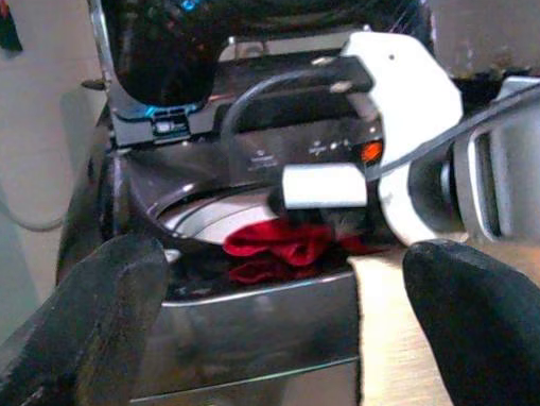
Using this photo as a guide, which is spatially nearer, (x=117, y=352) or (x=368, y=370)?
(x=117, y=352)

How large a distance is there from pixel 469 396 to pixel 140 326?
2.42 inches

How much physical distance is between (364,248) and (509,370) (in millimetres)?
196

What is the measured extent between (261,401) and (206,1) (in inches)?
16.23

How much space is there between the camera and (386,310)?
0.775ft

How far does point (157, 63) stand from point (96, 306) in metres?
0.479

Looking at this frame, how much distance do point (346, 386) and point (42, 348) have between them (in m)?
0.218

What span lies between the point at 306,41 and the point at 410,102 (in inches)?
15.91

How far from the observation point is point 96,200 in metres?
0.311

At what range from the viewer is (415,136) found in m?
0.192

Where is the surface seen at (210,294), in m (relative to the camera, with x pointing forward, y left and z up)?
(0.227, 0.031, -0.049)

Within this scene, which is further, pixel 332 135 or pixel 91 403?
pixel 332 135

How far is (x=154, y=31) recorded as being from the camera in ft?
1.565

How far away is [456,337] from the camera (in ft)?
0.263

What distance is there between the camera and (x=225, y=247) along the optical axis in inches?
11.95

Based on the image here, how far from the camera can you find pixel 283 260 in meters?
0.268

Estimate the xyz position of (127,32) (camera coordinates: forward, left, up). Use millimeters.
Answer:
(476, 158, 189)

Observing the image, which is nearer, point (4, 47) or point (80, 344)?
point (80, 344)

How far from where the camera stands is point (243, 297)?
226mm

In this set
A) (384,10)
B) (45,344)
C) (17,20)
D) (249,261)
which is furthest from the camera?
(17,20)

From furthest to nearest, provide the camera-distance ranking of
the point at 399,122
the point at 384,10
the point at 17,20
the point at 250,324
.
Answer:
the point at 17,20 > the point at 384,10 > the point at 250,324 > the point at 399,122

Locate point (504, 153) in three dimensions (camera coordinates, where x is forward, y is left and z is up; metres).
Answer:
(0.166, -0.088, 0.018)

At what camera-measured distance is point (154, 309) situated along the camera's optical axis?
3.67 inches
